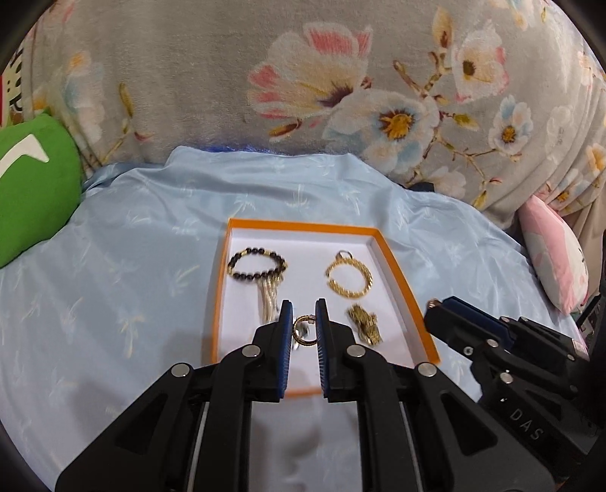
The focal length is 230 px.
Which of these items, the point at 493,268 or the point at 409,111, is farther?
the point at 493,268

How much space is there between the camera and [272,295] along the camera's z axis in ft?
0.77

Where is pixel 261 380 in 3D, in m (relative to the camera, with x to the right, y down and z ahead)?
(-0.014, 0.046, 0.068)

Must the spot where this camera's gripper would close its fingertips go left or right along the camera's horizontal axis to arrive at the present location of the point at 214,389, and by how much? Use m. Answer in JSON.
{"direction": "left", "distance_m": 0.027}

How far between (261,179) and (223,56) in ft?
0.68

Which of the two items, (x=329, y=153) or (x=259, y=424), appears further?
(x=329, y=153)

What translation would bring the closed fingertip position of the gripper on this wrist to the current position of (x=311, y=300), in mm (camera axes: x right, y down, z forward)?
(10, 25, 120)

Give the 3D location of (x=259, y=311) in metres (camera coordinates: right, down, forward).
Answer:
(-0.044, 0.067, 0.227)

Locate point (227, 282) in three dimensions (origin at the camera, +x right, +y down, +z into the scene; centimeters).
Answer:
(-8.2, 4.1, 24.3)

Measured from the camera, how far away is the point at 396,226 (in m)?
0.34

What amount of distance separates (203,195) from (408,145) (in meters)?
0.38

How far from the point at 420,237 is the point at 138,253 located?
0.42 m

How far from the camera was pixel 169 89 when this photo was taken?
25.9 centimetres

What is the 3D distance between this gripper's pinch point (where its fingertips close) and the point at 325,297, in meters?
0.13

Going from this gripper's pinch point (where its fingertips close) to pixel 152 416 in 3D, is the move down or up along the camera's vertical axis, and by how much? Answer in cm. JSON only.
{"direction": "down", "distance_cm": 1.8}

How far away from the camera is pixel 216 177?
0.32m

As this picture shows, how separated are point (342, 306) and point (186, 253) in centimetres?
19.8

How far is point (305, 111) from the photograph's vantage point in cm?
33.5

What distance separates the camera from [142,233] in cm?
26.3

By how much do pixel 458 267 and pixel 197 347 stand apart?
1.308ft

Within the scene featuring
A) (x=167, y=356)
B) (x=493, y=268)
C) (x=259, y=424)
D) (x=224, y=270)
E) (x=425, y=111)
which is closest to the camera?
(x=259, y=424)

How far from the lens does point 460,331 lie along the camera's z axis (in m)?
0.10

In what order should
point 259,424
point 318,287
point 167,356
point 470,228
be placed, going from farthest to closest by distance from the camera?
point 470,228
point 318,287
point 167,356
point 259,424

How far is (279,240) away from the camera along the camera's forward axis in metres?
0.31

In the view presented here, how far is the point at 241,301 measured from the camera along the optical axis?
230 millimetres

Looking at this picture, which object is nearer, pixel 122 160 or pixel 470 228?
pixel 122 160

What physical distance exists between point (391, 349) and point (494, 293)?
0.27 meters
